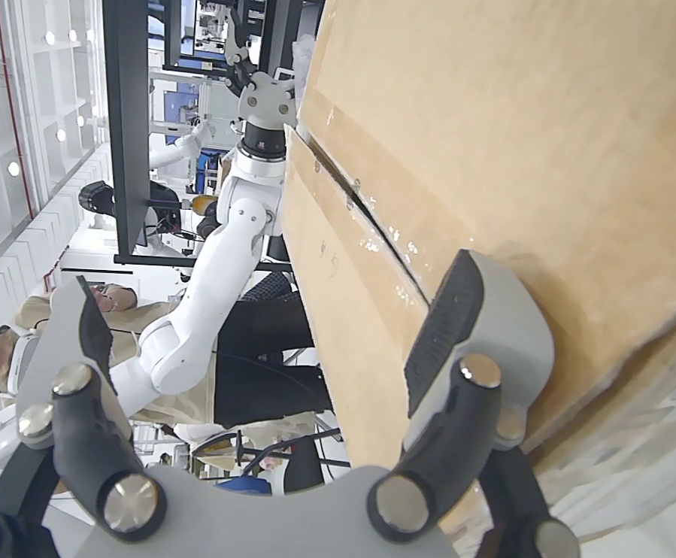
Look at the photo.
1. What is the distance between the spot at pixel (320, 185) and the spot at pixel (7, 547), measured point to point?
A: 0.225 m
B: 0.348 m
C: 0.146 m
D: 0.094 m
A
2. From the camera's viewpoint, is the spot at pixel (320, 185) closer in than the spot at pixel (170, 477)?
A: No
B: Yes
A
3. From the camera, how far is the spot at pixel (267, 155)?
A: 0.449 m
B: 0.968 m
A
4. What's the 3D distance the spot at pixel (70, 325) to the spot at pixel (653, 513)?
A: 0.292 m
B: 0.145 m
A
5. Tell me: the spot at pixel (70, 325) or the spot at pixel (653, 513), which is nearer the camera?
A: the spot at pixel (653, 513)
B: the spot at pixel (70, 325)
B
6. What is the distance between the spot at pixel (438, 130) and the spot at pixel (267, 155), measured point to point?
A: 0.351 m
B: 0.521 m
A
7. distance from camera to the spot at pixel (7, 547)?
A: 0.029 m
B: 0.055 m
B
8. How far is the spot at pixel (438, 130) from where the picture was taken?
A: 0.137 m
B: 0.246 m
A
